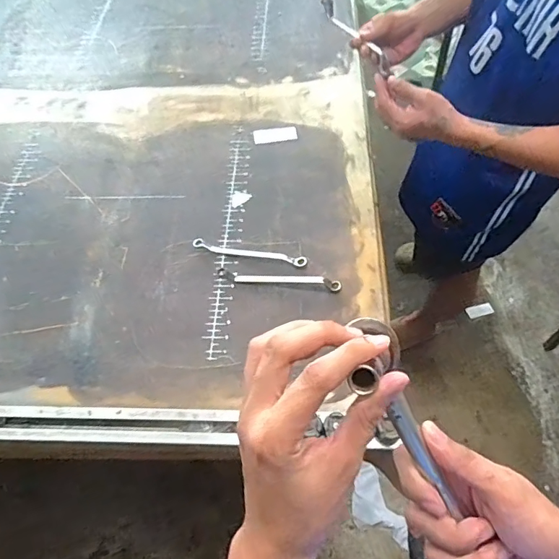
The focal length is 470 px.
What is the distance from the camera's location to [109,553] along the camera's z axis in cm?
133.2

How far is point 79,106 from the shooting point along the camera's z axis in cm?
110.5

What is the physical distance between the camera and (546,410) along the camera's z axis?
4.974ft

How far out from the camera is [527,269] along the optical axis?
1.83 metres

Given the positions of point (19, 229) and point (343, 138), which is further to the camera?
point (343, 138)

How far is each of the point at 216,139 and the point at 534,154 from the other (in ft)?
2.08

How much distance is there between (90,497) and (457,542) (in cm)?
129.4

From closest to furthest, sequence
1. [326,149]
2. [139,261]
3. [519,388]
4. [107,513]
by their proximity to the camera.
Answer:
1. [139,261]
2. [326,149]
3. [107,513]
4. [519,388]

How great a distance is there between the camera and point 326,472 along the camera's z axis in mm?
264

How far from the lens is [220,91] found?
3.668 ft

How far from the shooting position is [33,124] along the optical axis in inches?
41.60

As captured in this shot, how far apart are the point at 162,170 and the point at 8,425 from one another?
21.90 inches

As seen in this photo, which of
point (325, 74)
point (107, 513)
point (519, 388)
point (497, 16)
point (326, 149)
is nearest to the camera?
point (497, 16)

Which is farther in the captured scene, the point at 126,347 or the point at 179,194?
the point at 179,194

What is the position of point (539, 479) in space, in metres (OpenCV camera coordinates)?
(0.795, 0.612, 1.422)

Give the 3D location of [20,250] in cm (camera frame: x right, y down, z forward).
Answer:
(-48.3, -5.3, 86.9)

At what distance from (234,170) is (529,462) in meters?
1.27

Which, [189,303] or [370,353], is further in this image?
[189,303]

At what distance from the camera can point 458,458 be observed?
0.977 feet

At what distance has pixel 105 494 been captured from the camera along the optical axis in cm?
133.3

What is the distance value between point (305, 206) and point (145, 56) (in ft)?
2.08

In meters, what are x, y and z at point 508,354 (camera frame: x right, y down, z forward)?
(0.805, 0.263, 1.639)

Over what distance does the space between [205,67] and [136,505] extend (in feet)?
4.06
